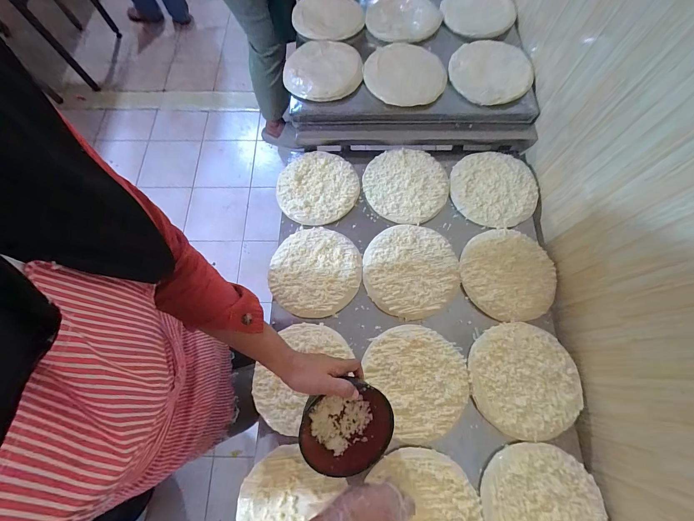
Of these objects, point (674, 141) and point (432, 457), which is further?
point (432, 457)

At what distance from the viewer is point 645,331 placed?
467mm

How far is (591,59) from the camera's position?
0.595 metres

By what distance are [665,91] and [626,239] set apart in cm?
21.9

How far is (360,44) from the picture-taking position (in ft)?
3.004

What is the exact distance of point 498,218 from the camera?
0.703 meters

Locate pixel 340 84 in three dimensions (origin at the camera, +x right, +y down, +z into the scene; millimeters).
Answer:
(-19, -483, 828)

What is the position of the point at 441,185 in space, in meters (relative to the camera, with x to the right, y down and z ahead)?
(0.228, -0.180, 0.727)

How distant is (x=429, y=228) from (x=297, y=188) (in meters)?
0.327

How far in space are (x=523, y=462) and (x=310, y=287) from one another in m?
0.498

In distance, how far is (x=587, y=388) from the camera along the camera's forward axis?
0.576 meters

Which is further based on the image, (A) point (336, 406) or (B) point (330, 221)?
(B) point (330, 221)

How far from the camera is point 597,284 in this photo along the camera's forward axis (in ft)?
1.840

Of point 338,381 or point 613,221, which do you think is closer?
point 338,381

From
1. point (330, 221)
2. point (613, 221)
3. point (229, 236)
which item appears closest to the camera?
point (613, 221)

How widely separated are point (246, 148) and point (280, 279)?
4.427 feet

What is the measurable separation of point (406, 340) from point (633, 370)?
1.182 feet

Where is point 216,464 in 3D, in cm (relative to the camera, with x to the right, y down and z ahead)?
(-50.2, 78.5, 116.4)

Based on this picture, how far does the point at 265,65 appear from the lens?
51.04 inches

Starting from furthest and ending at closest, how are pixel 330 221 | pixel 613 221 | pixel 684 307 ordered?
pixel 330 221
pixel 613 221
pixel 684 307

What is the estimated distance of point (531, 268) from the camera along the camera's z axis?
647 mm

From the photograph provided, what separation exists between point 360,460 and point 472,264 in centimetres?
43.6

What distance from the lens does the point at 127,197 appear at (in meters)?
0.254
